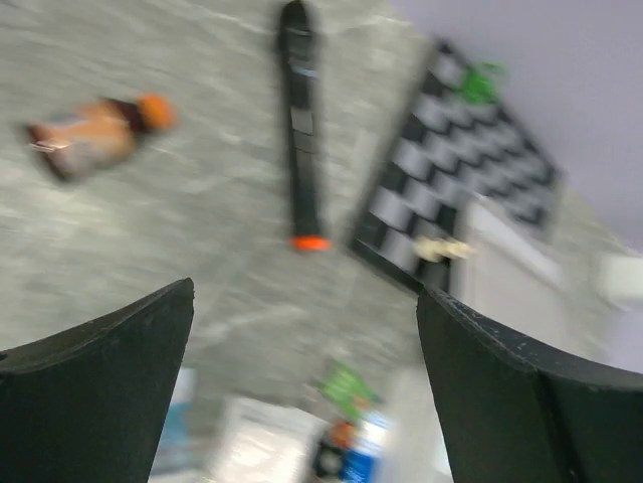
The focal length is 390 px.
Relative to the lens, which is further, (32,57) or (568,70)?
(568,70)

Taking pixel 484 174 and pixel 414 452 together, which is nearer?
pixel 414 452

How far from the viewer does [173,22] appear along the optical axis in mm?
353

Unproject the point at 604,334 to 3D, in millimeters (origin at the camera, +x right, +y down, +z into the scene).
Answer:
(540, 172, 739)

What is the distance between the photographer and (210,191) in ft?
1.196

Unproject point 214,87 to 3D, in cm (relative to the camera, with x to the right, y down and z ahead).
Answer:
(-10.0, -14.8, 37.0)

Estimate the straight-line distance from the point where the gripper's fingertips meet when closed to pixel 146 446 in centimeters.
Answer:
7.0

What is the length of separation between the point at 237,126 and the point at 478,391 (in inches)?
13.64

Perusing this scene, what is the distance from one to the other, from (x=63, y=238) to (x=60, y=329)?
2.76 inches

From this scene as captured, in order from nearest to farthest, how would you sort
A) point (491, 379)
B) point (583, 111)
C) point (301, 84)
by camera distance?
point (491, 379)
point (301, 84)
point (583, 111)

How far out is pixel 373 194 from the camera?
0.437m

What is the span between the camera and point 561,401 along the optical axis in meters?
0.060

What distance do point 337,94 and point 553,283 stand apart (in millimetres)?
377

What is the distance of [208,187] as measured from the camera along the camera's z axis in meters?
0.364

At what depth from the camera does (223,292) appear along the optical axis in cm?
36.8

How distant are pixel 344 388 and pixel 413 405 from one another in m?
0.121

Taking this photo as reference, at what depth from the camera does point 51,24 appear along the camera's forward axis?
30.6 cm

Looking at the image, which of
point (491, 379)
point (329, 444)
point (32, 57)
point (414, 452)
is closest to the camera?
point (491, 379)

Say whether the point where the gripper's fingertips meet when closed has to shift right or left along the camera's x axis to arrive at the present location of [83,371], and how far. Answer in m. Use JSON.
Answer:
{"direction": "left", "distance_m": 0.043}

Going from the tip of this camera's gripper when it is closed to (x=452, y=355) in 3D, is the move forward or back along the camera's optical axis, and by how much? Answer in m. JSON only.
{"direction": "back", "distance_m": 0.041}

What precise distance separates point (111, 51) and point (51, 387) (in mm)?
341

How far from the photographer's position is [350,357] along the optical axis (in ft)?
1.435

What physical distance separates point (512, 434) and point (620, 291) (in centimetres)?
81.0

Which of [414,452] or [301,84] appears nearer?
[301,84]

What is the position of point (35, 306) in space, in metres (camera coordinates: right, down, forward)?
(-0.215, 0.047, 0.293)

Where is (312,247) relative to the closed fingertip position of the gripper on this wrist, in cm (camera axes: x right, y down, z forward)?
(-0.1, -1.5, 23.5)

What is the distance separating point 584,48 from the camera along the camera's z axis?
450mm
